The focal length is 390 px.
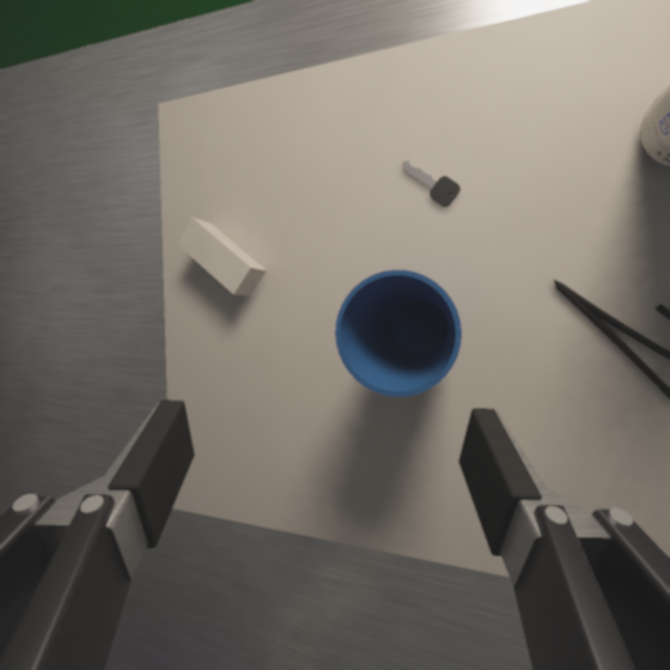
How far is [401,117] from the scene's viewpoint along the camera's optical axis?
0.306 metres

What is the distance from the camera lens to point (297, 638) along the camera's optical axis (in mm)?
364

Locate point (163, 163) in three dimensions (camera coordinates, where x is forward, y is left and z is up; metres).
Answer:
(0.386, 0.169, 0.169)

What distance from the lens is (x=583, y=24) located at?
26.3cm

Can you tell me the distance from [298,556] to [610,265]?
13.58 inches

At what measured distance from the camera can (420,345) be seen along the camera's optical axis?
0.306m

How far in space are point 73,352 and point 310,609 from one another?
367 millimetres

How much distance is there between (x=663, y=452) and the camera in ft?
0.853

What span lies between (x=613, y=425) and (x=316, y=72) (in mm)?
353

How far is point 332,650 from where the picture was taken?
35.2 centimetres

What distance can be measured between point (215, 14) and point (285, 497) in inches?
17.48

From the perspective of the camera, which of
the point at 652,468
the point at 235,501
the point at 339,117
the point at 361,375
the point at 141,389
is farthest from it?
the point at 141,389

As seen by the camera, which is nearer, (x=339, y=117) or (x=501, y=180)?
(x=501, y=180)

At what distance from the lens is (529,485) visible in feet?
0.328

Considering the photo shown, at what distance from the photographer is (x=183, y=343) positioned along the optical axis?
0.390 meters

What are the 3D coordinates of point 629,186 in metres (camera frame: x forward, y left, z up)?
(0.258, -0.194, 0.098)

